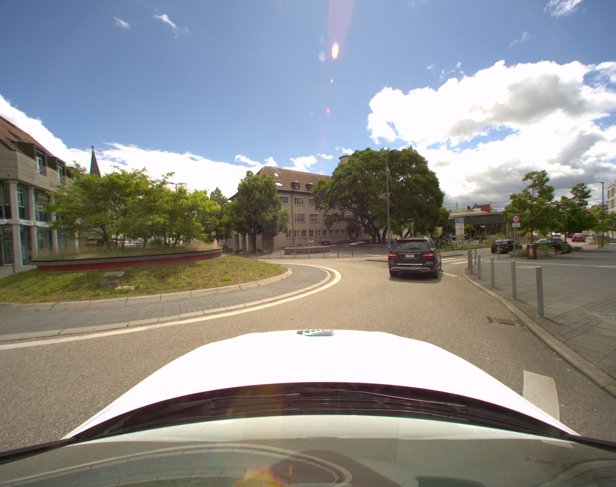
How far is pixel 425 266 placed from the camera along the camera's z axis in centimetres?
884

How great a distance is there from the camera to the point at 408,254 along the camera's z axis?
9.25 m

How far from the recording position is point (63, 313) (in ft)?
17.9

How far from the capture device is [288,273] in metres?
11.1

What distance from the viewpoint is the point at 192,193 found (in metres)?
8.93

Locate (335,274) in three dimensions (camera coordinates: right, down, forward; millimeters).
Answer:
(1139, 1575, 11269)

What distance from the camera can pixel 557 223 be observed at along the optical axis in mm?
33772

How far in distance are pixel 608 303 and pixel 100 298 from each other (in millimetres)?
12497

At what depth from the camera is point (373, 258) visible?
2149cm

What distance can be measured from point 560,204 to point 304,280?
43.8 m

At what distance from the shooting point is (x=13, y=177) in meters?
18.6

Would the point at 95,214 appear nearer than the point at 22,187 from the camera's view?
Yes

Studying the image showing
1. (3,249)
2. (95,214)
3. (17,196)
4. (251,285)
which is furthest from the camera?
(3,249)

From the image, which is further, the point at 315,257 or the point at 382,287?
the point at 315,257

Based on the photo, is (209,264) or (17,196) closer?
(209,264)

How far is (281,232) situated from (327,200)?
12362 mm

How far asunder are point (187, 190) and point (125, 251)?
3.93m

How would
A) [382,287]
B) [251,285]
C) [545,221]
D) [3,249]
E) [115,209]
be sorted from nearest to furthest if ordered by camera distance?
[382,287], [251,285], [115,209], [3,249], [545,221]

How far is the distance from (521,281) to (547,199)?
39503 mm

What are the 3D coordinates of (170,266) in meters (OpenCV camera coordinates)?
(-5.29, 0.90, 8.59)

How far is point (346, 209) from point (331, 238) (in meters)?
9.66

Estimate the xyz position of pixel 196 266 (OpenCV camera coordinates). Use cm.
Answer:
(-450, 93, 897)

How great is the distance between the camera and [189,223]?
1093cm
